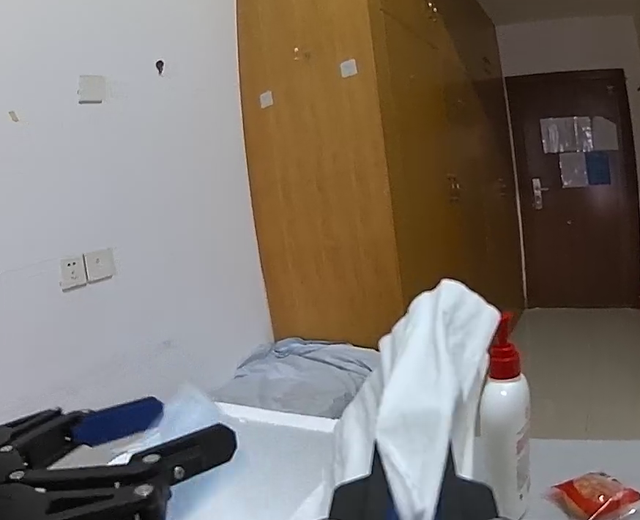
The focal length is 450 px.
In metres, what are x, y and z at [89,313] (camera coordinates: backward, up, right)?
(-1.160, -0.124, -0.666)

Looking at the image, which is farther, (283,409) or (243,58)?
(243,58)

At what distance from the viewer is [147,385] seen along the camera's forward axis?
129.5 centimetres

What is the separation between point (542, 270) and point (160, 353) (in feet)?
10.50

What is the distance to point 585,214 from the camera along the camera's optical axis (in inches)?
126.46

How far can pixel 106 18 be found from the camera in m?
1.19

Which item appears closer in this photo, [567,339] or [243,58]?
[243,58]

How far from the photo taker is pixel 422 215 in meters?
1.68

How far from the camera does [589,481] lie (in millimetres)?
330

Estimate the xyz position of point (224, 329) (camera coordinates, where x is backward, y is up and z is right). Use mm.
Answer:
(-1594, -240, -351)

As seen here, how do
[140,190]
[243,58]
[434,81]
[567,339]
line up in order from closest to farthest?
[140,190], [243,58], [434,81], [567,339]

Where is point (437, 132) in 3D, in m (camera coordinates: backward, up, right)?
(-1.865, 0.569, 0.489)

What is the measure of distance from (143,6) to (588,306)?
3.72 m

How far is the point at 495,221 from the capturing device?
2.75 m

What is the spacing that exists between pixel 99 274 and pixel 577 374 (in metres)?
2.36

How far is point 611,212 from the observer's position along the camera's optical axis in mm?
3086

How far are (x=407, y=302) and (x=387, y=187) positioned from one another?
0.40 m

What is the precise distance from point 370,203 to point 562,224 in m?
2.59

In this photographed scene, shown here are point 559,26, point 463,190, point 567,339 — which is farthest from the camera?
point 559,26

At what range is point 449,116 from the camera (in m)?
2.05

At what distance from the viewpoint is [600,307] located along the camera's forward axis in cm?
322.9

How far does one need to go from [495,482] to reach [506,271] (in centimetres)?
287.5

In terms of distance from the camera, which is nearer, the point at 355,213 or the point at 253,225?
the point at 355,213
